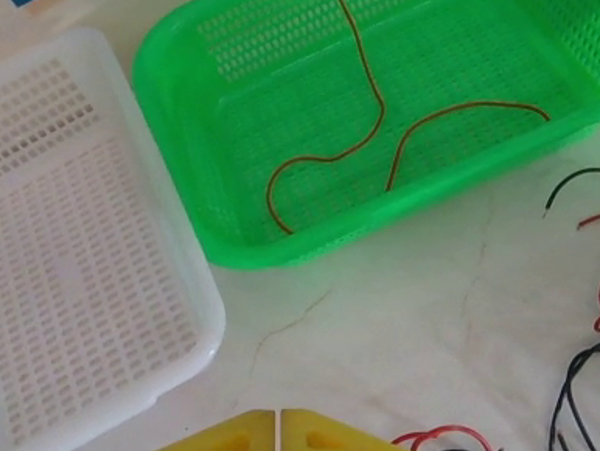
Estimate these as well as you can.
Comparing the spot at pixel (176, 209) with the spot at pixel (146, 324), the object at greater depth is the spot at pixel (146, 324).
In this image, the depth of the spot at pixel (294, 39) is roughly 57.3 centimeters.
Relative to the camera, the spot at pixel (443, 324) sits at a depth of 45.7 centimeters.
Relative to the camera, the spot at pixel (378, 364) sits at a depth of 45.3 centimeters.
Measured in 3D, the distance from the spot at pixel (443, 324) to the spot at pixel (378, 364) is 5.7 centimeters.
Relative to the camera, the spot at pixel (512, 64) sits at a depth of 53.7 centimeters.
